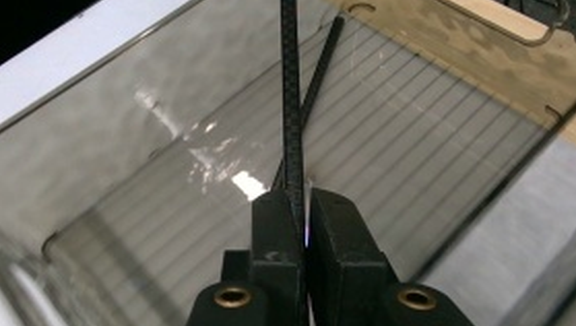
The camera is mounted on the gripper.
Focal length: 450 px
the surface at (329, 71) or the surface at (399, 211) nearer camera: the surface at (399, 211)
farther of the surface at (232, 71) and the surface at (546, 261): the surface at (232, 71)
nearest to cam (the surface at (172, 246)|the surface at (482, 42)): the surface at (172, 246)
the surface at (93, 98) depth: 20.0 centimetres
